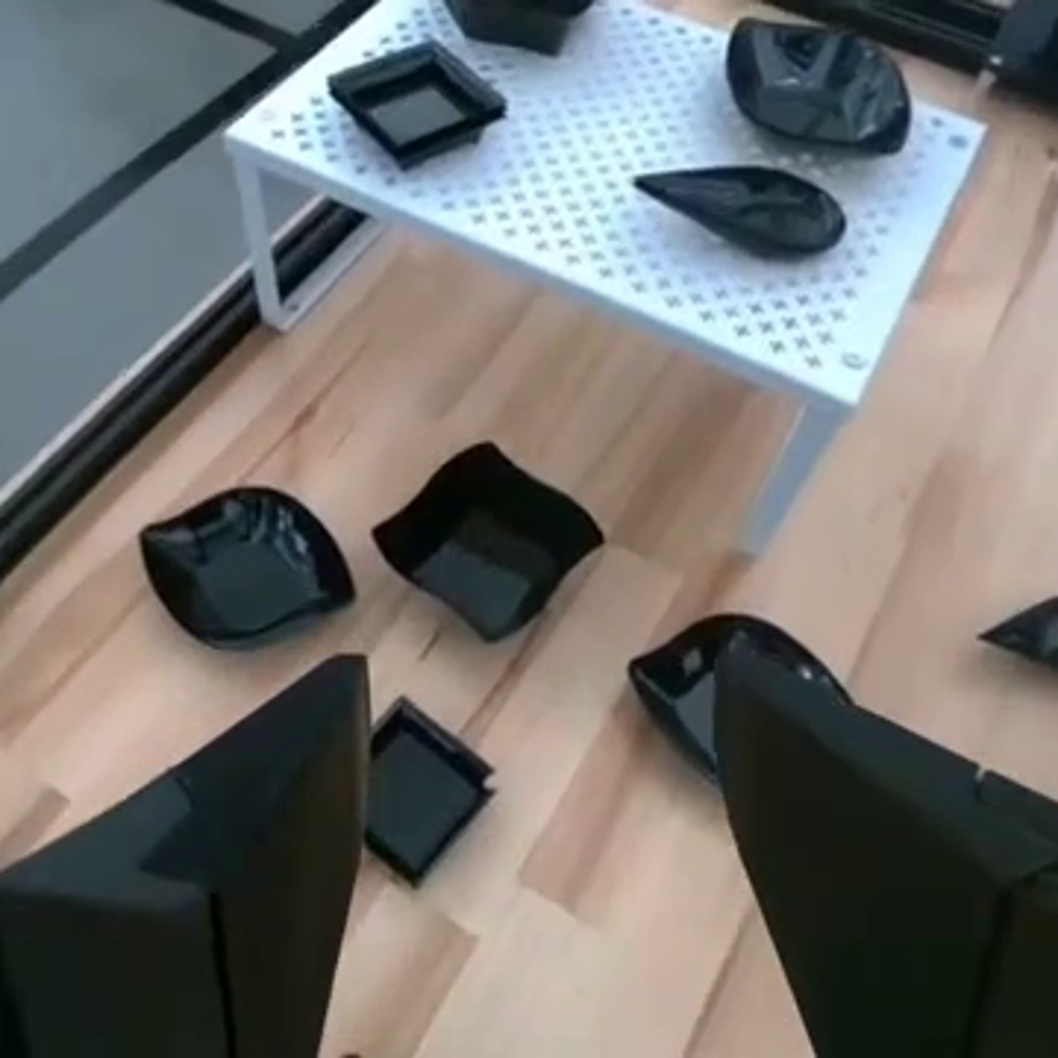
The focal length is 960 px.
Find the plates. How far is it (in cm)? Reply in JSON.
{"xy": [480, 542], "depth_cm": 47.5}
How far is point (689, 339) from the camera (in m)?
0.398
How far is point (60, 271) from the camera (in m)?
1.702
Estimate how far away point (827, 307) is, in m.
0.405
